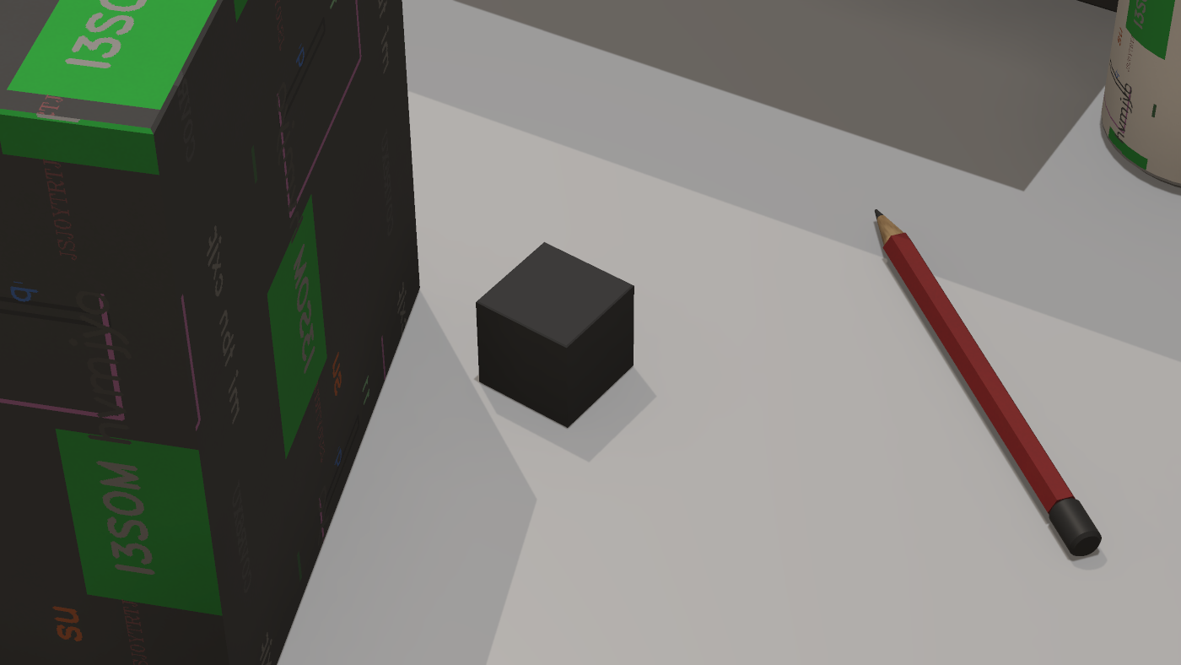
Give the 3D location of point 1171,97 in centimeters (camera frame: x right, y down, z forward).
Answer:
(17.3, -7.0, 82.4)

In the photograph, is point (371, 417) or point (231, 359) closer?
point (231, 359)

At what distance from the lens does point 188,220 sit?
584 mm

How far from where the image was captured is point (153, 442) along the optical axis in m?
0.616

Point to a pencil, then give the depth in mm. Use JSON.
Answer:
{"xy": [990, 393], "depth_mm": 770}

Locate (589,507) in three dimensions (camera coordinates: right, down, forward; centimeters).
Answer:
(0.0, 4.7, 75.0)

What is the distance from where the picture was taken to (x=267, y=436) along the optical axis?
2.199ft

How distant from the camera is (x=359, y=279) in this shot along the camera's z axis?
2.429ft

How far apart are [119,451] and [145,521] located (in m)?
0.023

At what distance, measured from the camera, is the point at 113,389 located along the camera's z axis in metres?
0.607

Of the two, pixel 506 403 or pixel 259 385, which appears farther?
pixel 506 403

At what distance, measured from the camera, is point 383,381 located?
0.784 metres

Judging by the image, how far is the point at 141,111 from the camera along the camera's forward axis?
55.8cm

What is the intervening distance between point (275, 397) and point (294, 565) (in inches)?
2.39

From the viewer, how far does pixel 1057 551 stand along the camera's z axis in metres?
0.738

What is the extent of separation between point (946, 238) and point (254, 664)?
26.3 centimetres

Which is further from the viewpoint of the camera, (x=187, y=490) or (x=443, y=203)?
(x=443, y=203)

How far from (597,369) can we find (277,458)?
0.399 feet
